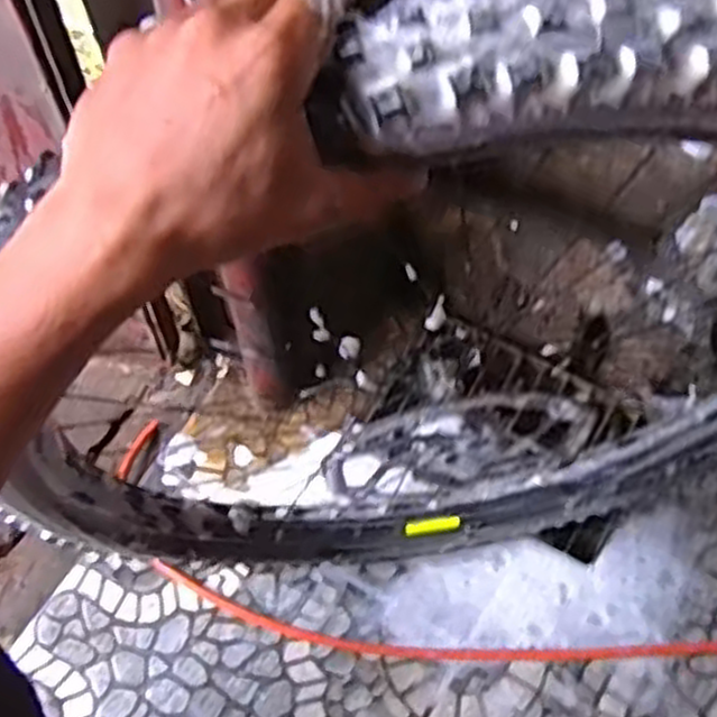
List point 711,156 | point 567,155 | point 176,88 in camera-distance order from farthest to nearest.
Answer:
point 567,155 → point 711,156 → point 176,88

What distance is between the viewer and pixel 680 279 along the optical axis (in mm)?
885

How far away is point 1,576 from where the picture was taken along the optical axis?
94.0 cm

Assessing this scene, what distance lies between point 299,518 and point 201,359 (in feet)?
0.97

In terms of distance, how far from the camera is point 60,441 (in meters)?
0.60

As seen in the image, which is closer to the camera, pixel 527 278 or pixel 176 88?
pixel 176 88

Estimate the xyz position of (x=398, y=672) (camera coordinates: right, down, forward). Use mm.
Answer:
(40, 320, 877)

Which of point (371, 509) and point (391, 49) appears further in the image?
point (371, 509)

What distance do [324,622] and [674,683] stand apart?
0.35 meters

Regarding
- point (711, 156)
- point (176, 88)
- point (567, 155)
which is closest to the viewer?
point (176, 88)

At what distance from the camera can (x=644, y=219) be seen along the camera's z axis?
0.91m

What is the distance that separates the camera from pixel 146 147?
0.32m

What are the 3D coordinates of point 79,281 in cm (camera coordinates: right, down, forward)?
(-9.9, -2.7, 30.9)

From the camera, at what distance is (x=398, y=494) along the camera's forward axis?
2.923 ft

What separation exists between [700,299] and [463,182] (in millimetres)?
278

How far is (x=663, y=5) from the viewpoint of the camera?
0.35 metres

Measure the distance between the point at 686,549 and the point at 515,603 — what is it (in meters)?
0.20

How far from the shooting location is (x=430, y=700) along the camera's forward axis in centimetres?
86.4

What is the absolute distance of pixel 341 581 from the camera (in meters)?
0.92

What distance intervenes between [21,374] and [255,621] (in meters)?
0.65

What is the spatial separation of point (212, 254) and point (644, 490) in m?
0.64

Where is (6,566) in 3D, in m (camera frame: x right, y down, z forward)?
(-0.393, 0.232, 0.951)

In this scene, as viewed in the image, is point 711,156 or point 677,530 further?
point 677,530
